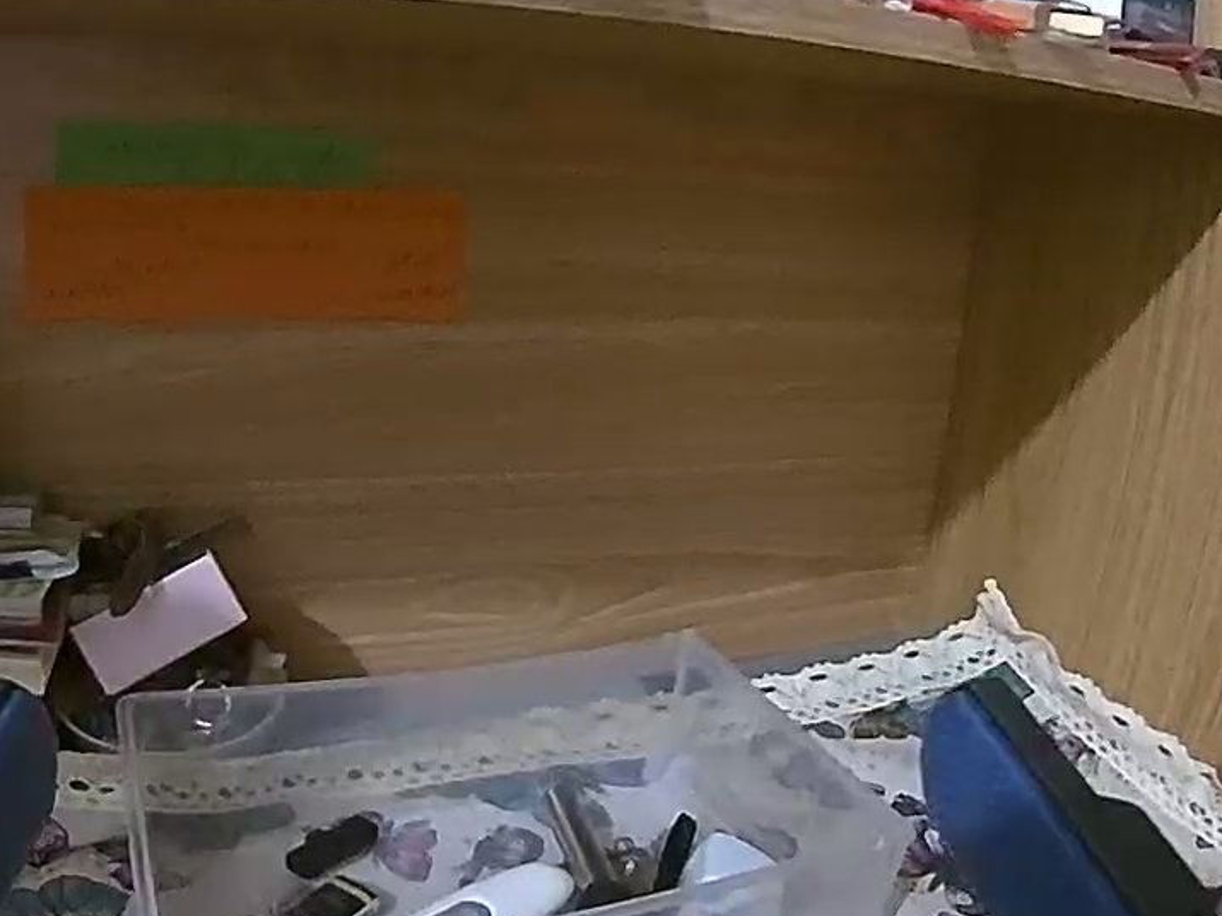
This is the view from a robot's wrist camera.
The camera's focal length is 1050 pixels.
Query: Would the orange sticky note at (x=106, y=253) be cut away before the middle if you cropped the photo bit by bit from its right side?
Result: No
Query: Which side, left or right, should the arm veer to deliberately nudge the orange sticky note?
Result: Left
